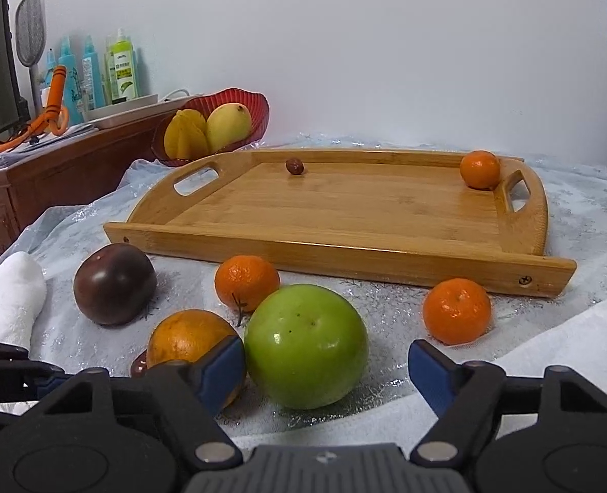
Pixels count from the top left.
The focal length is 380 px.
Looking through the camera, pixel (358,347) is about 0.157 metres away.
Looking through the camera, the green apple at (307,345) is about 0.149 metres away.
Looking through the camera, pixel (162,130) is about 0.662 metres away.
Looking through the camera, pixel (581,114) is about 0.565 metres away.
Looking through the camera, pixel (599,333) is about 0.161 metres away.
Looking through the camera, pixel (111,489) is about 0.043 metres away.
